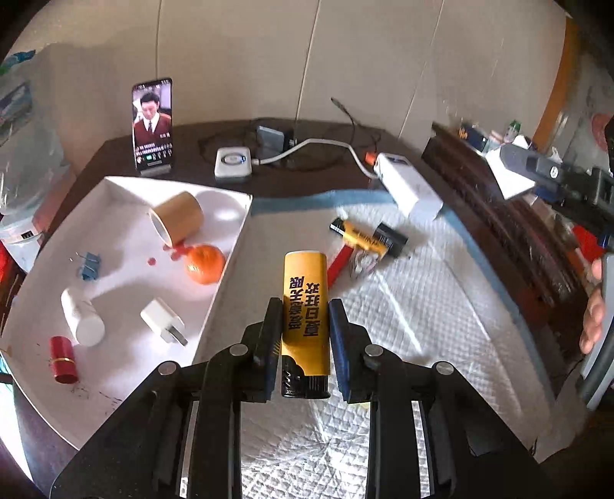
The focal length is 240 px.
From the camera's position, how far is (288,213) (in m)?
0.314

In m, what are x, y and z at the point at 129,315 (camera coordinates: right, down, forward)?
(-0.173, 0.064, 0.181)

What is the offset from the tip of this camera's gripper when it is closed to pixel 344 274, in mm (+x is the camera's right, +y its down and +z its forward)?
(45, -9, 132)

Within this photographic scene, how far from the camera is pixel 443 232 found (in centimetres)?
35.2

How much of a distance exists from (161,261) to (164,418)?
222 mm

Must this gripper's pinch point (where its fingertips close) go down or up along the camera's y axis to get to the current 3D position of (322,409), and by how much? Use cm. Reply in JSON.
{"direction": "down", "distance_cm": 9.8}

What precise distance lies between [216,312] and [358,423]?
16.4 centimetres

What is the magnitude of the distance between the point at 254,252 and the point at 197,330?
0.355 ft

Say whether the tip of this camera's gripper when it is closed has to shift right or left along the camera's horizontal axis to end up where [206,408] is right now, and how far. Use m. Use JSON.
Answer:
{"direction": "left", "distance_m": 0.027}

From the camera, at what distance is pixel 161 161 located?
32.5 centimetres

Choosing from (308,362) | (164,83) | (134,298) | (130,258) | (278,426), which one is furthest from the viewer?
(164,83)

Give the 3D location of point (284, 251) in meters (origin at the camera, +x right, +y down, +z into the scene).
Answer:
(-0.022, 0.001, 0.271)

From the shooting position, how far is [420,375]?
6.9cm

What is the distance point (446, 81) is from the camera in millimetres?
571

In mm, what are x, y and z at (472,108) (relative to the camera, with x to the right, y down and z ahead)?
(707, -598, 670)

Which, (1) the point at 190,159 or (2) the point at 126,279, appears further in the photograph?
(1) the point at 190,159

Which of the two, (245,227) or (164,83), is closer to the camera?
(245,227)

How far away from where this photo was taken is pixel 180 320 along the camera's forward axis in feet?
0.579

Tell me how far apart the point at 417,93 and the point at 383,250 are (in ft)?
2.277

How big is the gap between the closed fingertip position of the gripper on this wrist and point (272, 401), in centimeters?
9.9

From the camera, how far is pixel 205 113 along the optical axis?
51.8 centimetres

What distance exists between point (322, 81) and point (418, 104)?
1.210 ft

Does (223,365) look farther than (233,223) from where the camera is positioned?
No

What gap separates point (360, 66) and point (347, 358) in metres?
0.732

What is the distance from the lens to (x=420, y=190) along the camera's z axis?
34.6cm

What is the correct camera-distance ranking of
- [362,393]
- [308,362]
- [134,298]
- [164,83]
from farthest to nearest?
[164,83] → [134,298] → [308,362] → [362,393]

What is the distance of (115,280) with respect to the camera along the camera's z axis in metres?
0.200
